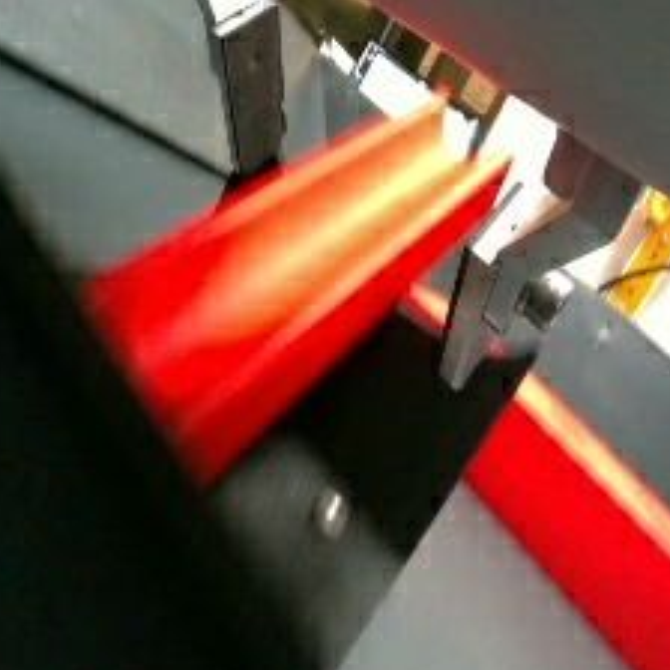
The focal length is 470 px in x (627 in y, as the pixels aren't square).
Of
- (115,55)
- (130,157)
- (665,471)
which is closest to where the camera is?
(130,157)

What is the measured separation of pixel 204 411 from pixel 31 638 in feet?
0.13

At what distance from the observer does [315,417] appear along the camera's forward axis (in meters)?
0.16

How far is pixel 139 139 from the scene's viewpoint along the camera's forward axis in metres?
0.33

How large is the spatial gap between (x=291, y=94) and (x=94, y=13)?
11.35 inches

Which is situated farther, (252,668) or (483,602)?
(483,602)

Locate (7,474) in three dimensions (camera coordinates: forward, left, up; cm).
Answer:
(9.2, 6.6, -2.1)

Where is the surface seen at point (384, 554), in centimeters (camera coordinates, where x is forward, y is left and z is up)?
(14.7, -1.5, -5.2)

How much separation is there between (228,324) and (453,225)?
0.08 meters

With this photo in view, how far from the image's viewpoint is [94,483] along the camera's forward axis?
10.3 centimetres

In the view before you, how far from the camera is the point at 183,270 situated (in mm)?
111

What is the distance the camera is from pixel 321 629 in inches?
4.33

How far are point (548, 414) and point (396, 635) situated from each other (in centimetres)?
20.9

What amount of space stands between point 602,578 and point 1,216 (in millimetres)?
283

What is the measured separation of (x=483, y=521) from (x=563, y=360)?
32.9 centimetres

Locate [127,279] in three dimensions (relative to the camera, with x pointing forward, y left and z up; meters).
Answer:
(0.101, 0.046, 0.009)

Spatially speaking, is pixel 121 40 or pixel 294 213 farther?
pixel 121 40

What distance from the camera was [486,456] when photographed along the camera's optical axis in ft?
0.89

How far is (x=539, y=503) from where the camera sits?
260 millimetres

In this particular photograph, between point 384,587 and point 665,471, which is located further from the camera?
point 665,471

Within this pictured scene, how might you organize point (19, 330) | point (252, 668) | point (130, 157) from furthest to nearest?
point (130, 157) → point (19, 330) → point (252, 668)

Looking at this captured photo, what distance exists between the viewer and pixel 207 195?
1.157 ft

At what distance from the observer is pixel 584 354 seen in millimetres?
520
